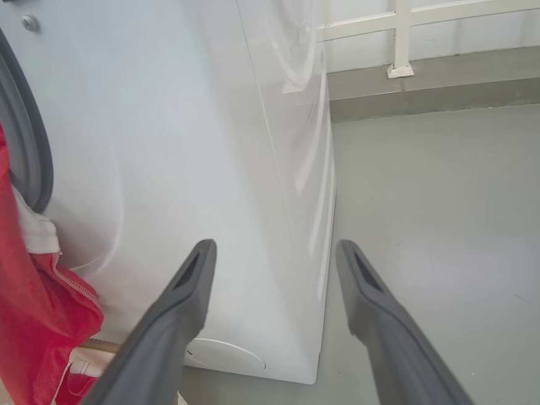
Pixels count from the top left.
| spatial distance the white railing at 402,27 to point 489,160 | 47.7 cm. |
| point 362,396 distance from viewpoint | 37.3 cm. |
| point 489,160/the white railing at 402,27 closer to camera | Point 489,160. |
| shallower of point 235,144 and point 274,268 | Point 235,144. |
